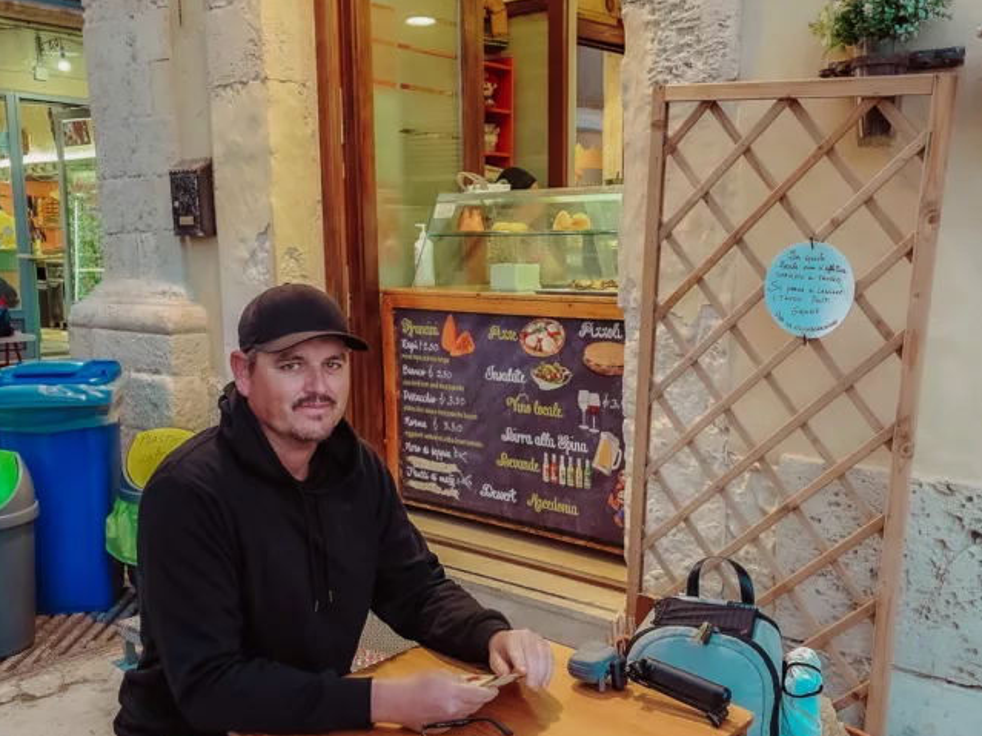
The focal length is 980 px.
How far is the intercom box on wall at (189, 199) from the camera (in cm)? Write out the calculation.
Endpoints: (190, 162), (195, 239)
Actual size ≈ 34.5 cm
Size in pixels = √((195 - 190)² + (239 - 162)²) = 77 px
Distance = focal length × actual size / size in pixels = 980 × 34.5 / 77 = 439.1 cm
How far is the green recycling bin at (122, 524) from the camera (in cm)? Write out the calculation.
Endpoints: (125, 482), (121, 564)
Actual size ≈ 32.7 cm
Size in pixels = √((125 - 121)² + (564 - 482)²) = 82 px
Distance = focal length × actual size / size in pixels = 980 × 32.7 / 82 = 390.8 cm
